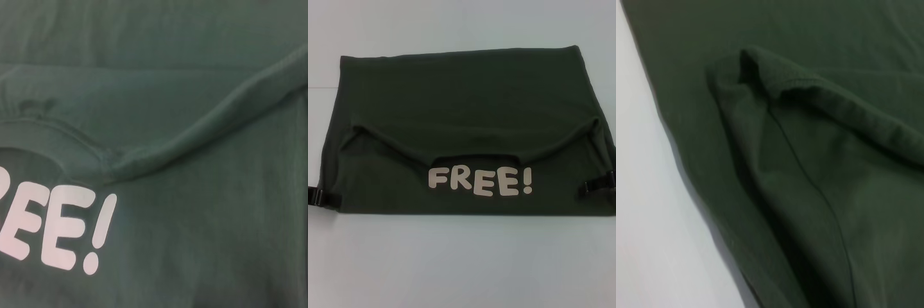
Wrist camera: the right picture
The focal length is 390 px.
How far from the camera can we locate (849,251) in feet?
0.721

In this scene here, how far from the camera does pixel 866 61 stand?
332mm

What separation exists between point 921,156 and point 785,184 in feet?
0.375

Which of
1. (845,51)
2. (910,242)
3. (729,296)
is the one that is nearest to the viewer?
(729,296)

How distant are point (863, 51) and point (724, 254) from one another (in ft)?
0.727

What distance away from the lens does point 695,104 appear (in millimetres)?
246

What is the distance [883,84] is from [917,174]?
0.271 ft

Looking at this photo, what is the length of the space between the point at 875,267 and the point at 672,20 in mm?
212

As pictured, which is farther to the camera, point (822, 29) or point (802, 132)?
point (822, 29)

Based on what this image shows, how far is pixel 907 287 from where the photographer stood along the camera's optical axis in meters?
0.226

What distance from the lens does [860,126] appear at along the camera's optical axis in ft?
0.910

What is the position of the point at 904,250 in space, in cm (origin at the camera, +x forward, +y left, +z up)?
(23.6, -8.1, -5.8)

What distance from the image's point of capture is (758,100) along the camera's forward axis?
26.2 centimetres

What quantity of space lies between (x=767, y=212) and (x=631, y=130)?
8.9cm

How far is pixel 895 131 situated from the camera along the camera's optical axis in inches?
10.87

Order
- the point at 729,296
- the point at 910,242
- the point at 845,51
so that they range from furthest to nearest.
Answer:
the point at 845,51 → the point at 910,242 → the point at 729,296

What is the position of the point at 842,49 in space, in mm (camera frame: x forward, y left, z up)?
(330, -61, 89)

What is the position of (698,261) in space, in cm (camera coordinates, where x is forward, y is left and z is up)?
(19.7, 3.6, -5.4)

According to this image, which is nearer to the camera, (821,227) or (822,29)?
(821,227)

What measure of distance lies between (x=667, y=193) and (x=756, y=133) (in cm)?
6.7

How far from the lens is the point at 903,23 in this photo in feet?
1.255

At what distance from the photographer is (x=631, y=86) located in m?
0.239
